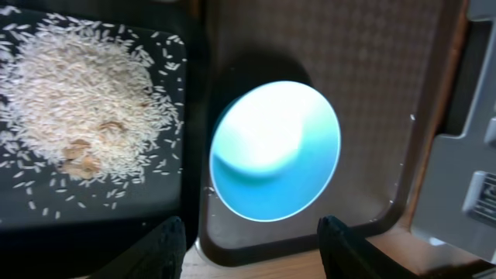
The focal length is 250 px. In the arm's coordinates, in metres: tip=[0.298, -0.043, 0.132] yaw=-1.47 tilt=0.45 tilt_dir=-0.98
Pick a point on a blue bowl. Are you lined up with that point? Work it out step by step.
Blue bowl: at (276, 146)
Going straight down, the gripper lands at: (186, 143)
Gap right in the picture ≈ 0.087 m
Gap up in the picture ≈ -0.013 m
Picture right, in the arm's axes = (cos(yaw), sin(yaw)) = (cos(-1.47), sin(-1.47)) = (0.101, -0.995)
Picture up, in the arm's axes = (-sin(yaw), cos(yaw)) = (0.995, 0.101)
Move = gap right * picture right + gap up * picture up = 0.087 * (0.101, -0.995) + (-0.013) * (0.995, 0.101) = (-0.004, -0.088) m
Goal = tip + move = (0.298, -0.043) + (-0.004, -0.088) = (0.294, -0.131) m
Length of the move = sqrt((-0.004)^2 + (-0.088)^2) = 0.088 m
Lined up (within 0.02 m)? 0.088 >= 0.02, so no
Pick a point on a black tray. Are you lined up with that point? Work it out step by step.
Black tray: at (64, 250)
Going straight down, the gripper lands at: (186, 143)
Gap right in the picture ≈ -0.102 m
Gap up in the picture ≈ -0.080 m
Picture right, in the arm's axes = (cos(yaw), sin(yaw)) = (cos(-1.47), sin(-1.47)) = (0.101, -0.995)
Picture up, in the arm's axes = (-sin(yaw), cos(yaw)) = (0.995, 0.101)
Move = gap right * picture right + gap up * picture up = -0.102 * (0.101, -0.995) + (-0.080) * (0.995, 0.101) = (-0.090, 0.093) m
Goal = tip + move = (0.298, -0.043) + (-0.090, 0.093) = (0.208, 0.050) m
Length of the move = sqrt((-0.090)^2 + 0.093^2) = 0.129 m
Lined up (within 0.02 m)? 0.129 >= 0.02, so no
